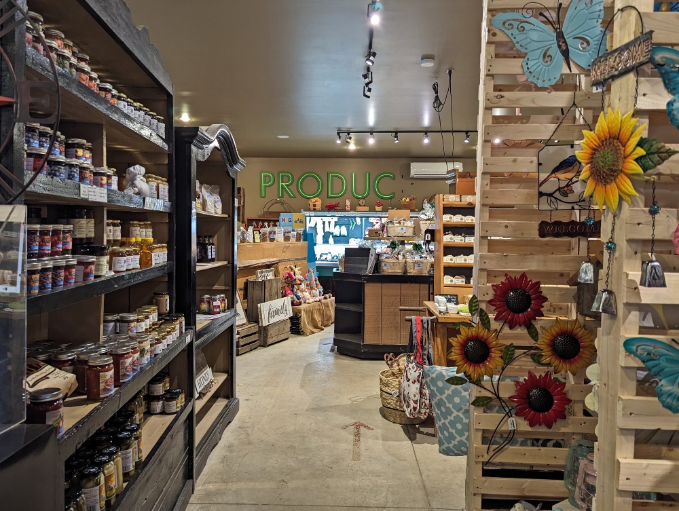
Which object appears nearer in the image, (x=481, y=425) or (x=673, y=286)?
(x=673, y=286)

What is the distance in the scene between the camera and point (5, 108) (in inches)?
49.3

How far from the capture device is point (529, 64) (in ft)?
6.00

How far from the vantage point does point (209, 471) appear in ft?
10.6

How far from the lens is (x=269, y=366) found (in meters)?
5.79

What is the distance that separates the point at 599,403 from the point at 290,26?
13.6 feet

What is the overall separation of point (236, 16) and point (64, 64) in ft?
9.35

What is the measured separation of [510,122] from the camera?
2533 millimetres

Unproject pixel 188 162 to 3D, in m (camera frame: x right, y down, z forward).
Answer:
(-0.93, -0.57, 2.96)

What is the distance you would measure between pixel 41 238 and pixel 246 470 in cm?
225

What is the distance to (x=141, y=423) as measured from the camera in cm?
255

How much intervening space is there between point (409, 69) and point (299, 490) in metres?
4.46

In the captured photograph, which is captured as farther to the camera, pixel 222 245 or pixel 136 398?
pixel 222 245

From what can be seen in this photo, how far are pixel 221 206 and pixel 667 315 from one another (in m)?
3.45

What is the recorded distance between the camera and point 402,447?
362 centimetres

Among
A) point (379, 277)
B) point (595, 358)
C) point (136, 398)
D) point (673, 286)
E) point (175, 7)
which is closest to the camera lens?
point (673, 286)

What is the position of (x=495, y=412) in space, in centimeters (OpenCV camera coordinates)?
(69, 69, 212)

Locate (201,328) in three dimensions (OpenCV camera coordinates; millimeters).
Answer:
(-976, 513, 3402)

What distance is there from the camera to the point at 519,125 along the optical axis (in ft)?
6.81

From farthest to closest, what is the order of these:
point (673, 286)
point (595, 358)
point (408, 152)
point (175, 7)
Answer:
point (408, 152) > point (175, 7) > point (595, 358) > point (673, 286)

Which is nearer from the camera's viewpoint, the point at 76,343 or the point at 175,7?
the point at 76,343

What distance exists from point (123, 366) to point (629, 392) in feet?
6.10

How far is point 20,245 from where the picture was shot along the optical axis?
1123 mm
